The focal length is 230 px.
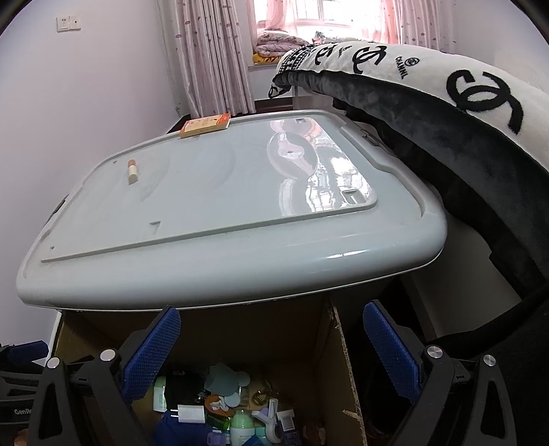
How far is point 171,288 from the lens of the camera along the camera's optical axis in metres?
0.168

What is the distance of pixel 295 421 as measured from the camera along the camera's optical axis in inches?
11.22

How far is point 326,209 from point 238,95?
187.1 centimetres

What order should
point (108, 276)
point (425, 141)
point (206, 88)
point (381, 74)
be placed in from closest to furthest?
1. point (108, 276)
2. point (425, 141)
3. point (381, 74)
4. point (206, 88)

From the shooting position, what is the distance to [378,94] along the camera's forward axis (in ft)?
0.989

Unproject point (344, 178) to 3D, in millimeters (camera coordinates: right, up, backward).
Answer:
(85, 55, -265)

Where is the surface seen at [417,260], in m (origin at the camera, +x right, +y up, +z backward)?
(0.126, -0.030, -0.171)

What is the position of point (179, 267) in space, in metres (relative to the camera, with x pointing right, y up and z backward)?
(-0.081, -0.037, -0.180)

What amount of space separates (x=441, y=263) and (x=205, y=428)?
50.0 cm

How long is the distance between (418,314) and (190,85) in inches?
81.77

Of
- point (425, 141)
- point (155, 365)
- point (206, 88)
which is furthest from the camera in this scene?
point (206, 88)

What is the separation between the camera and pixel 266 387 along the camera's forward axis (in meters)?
0.351

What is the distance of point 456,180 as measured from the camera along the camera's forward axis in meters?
0.223

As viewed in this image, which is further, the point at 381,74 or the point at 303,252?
the point at 381,74

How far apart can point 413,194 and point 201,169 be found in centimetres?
29.1

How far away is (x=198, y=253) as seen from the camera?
0.639 feet

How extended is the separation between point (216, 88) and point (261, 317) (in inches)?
74.88

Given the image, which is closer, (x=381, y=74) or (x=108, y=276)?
(x=108, y=276)

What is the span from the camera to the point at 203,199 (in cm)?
26.2

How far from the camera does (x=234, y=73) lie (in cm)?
157.0

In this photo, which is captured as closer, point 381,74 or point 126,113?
point 381,74

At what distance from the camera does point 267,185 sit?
26.9 centimetres

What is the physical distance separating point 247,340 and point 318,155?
0.920 feet
